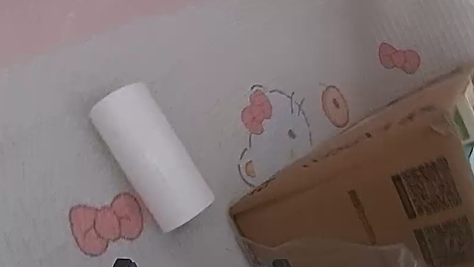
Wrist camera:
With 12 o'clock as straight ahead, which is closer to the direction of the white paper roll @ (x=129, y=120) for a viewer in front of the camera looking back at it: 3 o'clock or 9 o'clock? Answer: 3 o'clock
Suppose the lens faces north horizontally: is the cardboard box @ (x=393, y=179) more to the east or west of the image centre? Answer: East
